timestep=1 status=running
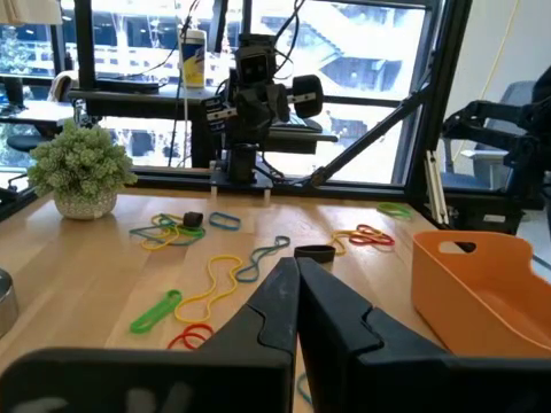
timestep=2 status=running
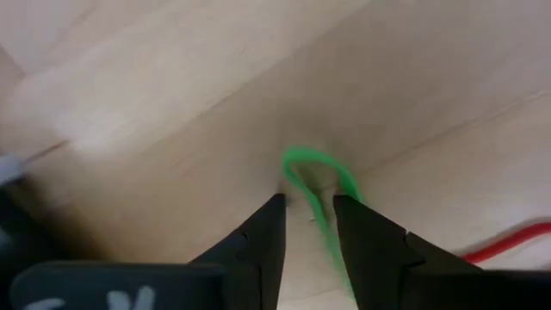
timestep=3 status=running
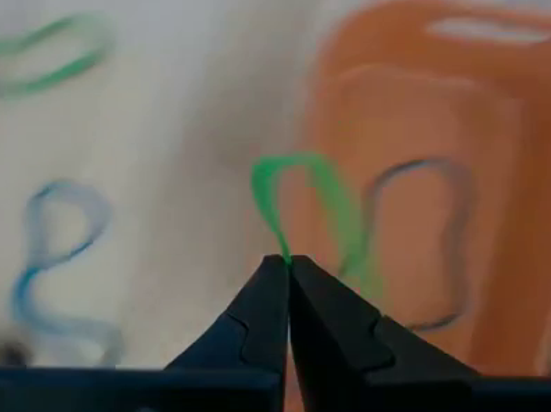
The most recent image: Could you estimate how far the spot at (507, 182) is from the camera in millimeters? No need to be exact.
258
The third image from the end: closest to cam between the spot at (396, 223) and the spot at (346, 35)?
spot at (396, 223)
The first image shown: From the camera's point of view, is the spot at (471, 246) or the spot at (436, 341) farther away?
spot at (471, 246)
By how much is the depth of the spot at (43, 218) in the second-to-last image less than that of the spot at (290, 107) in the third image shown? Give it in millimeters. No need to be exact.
121
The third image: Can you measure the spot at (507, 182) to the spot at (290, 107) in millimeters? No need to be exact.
126
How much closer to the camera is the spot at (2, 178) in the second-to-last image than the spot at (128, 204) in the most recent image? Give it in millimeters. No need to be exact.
134
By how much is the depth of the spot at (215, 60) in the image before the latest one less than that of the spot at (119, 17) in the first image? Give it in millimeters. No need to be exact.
1863
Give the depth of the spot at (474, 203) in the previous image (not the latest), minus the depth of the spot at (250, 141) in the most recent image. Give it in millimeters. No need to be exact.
-154
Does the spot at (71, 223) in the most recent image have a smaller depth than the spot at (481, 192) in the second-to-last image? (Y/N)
N
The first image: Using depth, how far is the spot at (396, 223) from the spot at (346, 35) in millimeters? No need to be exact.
1658
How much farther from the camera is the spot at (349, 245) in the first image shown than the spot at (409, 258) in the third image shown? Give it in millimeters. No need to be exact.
306
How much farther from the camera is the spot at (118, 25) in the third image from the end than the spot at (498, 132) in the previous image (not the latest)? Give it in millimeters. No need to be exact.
1877
